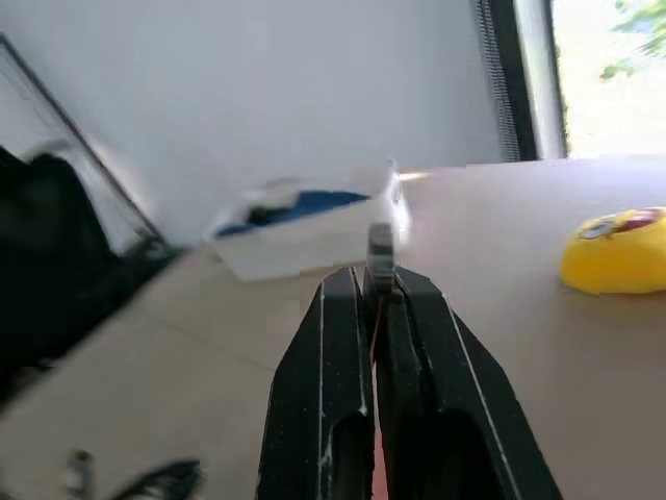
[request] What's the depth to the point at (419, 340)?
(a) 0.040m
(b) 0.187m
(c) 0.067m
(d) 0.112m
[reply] c
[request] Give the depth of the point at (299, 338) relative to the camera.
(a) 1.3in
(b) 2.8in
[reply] b
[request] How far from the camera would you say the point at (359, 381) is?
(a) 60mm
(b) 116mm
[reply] a
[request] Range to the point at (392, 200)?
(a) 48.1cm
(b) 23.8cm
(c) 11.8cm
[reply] a
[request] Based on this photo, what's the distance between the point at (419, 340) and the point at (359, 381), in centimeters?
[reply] 1.3cm
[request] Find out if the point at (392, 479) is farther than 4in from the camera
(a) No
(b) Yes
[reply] a
